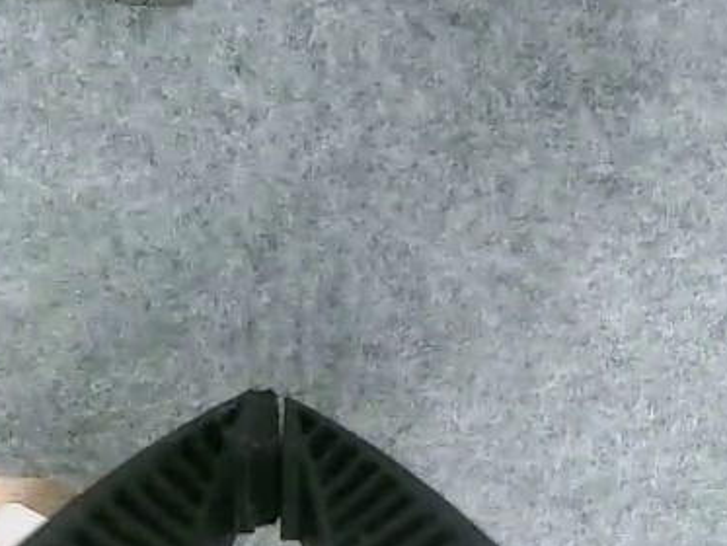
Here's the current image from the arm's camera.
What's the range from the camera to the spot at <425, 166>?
Looking through the camera, the spot at <425, 166> is about 230 millimetres away.

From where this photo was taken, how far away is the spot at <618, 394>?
The spot at <618, 394> lies at roughly 255 millimetres from the camera.

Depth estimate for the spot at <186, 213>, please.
The spot at <186, 213> is at a depth of 220 millimetres.

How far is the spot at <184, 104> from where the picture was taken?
The distance from the camera to the spot at <184, 104> is 215 millimetres.

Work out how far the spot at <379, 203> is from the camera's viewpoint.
The estimated depth of the spot at <379, 203> from the camera is 230 millimetres.

